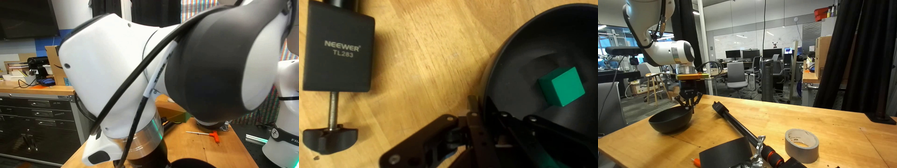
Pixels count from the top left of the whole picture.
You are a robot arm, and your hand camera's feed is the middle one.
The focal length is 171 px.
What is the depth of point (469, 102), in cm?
15.2
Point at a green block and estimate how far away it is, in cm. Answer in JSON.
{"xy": [562, 87], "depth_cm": 17.9}
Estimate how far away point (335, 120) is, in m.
0.162
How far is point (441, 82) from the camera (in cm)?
20.3
